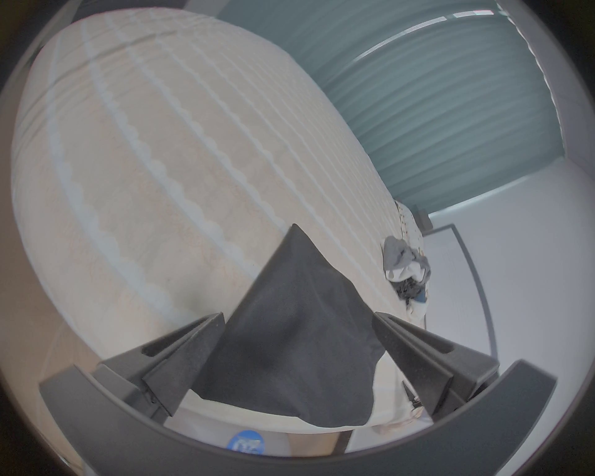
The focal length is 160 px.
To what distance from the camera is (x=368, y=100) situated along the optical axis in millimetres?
1059

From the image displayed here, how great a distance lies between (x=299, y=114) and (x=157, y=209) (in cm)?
44.8

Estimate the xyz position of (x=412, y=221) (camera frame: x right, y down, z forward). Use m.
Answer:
(0.898, -0.127, 1.079)

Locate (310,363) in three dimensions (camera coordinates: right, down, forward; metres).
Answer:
(0.016, 0.147, 0.158)

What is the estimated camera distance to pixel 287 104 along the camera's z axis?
14.14 inches

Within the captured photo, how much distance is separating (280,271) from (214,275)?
0.070 metres

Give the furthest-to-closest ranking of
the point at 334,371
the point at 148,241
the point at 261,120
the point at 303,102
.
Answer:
the point at 303,102 → the point at 261,120 → the point at 334,371 → the point at 148,241

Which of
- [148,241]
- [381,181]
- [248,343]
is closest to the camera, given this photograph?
[148,241]

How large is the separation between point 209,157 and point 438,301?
4.410 ft

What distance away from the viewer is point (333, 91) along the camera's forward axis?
1.109 meters

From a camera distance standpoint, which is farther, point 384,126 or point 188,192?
point 384,126

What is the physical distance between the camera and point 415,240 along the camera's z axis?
895 millimetres

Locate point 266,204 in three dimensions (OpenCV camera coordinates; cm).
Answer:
(-3.9, -4.3, 20.5)

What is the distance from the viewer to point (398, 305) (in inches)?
19.62

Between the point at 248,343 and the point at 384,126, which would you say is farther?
the point at 384,126

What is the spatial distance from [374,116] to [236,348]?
171.9cm

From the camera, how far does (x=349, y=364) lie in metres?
0.202

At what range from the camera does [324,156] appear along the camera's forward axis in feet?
1.325

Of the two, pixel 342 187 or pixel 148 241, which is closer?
pixel 148 241

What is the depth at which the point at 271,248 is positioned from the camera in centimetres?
19.0

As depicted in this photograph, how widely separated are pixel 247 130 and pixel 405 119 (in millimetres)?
1570

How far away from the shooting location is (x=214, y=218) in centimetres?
15.0

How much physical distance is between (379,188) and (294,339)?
0.968 metres
